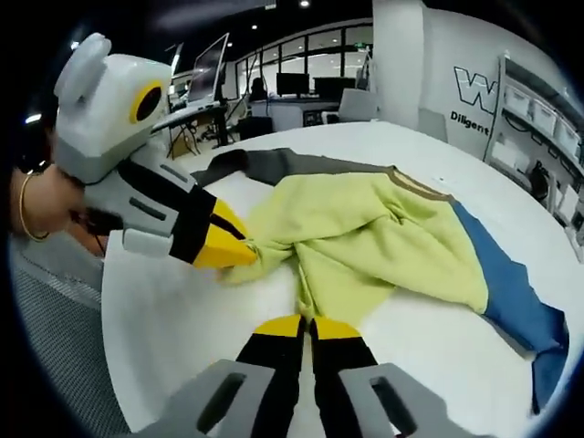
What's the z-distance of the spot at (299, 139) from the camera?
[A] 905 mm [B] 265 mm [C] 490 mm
C
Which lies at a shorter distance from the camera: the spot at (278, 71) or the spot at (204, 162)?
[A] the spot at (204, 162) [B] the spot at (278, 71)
A
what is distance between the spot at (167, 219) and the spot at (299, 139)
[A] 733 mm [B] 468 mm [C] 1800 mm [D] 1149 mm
B
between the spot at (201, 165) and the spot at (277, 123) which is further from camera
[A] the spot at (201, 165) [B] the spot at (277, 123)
B
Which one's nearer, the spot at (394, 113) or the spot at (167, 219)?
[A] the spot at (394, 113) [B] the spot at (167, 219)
B
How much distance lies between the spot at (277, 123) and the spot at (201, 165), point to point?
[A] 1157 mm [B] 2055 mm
B
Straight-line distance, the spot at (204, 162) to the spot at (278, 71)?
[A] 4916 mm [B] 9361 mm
A
